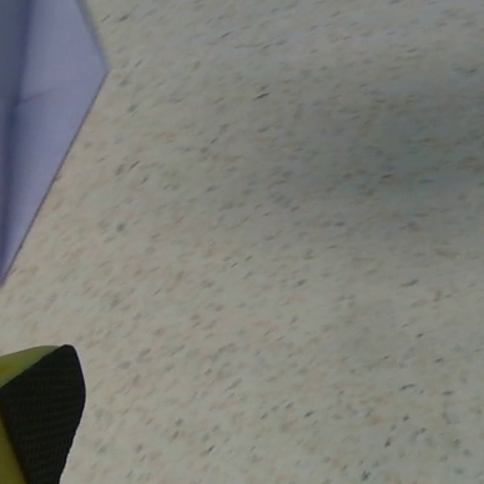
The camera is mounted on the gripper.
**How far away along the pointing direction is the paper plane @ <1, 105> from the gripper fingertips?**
18.9cm

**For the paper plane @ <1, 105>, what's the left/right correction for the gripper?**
left by 17.0cm

